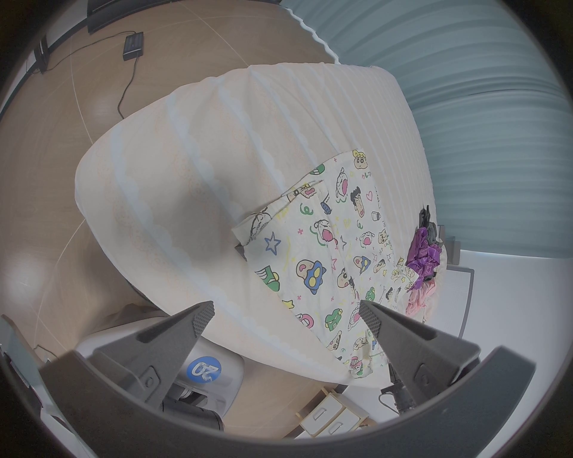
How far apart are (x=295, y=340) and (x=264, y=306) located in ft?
0.317

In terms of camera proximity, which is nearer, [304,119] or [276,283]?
[276,283]

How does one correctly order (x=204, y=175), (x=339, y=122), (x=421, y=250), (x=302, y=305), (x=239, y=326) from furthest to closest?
1. (x=421, y=250)
2. (x=339, y=122)
3. (x=302, y=305)
4. (x=239, y=326)
5. (x=204, y=175)

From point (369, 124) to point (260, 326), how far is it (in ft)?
1.702

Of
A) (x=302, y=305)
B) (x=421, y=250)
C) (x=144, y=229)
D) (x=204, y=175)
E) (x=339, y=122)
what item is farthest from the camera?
(x=421, y=250)

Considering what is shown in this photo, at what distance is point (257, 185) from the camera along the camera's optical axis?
0.186 m

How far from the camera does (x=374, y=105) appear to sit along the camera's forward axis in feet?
1.237

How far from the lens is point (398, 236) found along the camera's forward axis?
17.39 inches

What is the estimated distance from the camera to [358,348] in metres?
0.305

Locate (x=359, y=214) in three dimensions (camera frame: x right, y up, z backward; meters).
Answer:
(0.156, 0.031, -0.307)

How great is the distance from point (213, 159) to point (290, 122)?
5.35 inches

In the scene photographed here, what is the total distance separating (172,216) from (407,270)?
670 millimetres

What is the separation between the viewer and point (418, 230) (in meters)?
0.569

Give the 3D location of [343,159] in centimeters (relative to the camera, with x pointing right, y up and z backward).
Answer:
(11.1, 13.5, -27.5)

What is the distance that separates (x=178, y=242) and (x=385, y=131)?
61.1 centimetres

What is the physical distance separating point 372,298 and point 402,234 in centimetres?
26.7

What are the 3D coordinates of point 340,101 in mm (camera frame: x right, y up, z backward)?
(125, 291, -280)

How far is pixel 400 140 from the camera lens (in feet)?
1.599

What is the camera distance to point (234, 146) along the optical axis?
0.167 m

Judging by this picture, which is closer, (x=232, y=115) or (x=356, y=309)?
(x=232, y=115)

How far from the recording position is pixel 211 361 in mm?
308

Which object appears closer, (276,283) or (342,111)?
(276,283)

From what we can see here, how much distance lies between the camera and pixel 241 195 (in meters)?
0.175
